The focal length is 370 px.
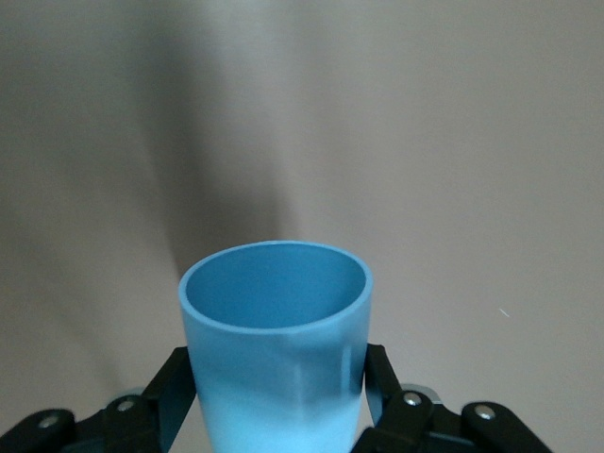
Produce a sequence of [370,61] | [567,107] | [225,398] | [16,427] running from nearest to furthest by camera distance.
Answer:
[16,427], [225,398], [370,61], [567,107]

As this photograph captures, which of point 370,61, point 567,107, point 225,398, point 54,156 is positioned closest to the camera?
point 225,398

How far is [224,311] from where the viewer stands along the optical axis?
0.170 metres

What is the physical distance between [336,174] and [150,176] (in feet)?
0.385

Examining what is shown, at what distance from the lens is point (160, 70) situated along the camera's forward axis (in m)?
0.223

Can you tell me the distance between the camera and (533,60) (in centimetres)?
25.6

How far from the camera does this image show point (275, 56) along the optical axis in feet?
0.763

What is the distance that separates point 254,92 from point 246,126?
22 mm

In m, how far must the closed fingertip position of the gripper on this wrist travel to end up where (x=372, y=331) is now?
0.103

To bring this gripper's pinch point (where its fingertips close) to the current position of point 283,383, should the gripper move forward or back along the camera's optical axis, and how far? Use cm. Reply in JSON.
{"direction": "back", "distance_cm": 4.3}

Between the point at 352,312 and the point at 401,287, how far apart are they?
0.137m

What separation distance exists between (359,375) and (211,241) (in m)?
0.129

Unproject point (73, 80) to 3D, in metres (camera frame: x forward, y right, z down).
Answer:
(0.216, -0.138, -0.088)

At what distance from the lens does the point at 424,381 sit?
25.8cm

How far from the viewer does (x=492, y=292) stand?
261 millimetres

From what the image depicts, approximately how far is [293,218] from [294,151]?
4.3cm

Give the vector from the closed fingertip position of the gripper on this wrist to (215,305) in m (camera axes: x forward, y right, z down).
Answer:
(0.001, -0.029, -0.025)

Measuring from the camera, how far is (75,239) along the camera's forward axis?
221 mm

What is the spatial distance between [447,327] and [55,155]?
27.9 centimetres

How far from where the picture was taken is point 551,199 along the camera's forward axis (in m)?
0.264

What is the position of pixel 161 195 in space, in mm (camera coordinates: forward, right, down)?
(226, -88, -20)

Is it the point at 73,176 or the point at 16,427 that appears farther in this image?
the point at 73,176

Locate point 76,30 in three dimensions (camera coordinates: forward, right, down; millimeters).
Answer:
(215, -135, -117)

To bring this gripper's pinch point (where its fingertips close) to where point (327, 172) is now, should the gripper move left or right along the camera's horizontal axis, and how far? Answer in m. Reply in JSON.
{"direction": "right", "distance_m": 0.026}

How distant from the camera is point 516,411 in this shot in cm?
26.8

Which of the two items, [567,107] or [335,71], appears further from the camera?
[567,107]
